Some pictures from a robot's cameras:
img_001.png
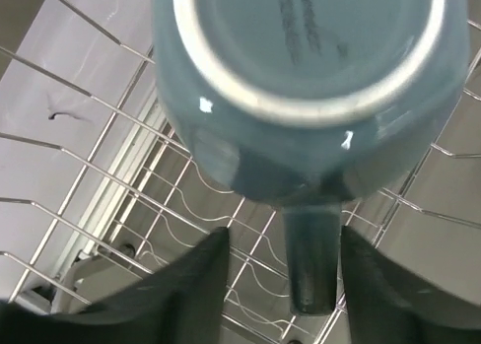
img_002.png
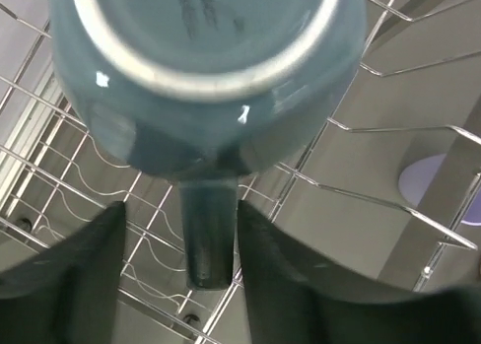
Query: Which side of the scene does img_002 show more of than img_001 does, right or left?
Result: right
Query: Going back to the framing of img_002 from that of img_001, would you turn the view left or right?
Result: right
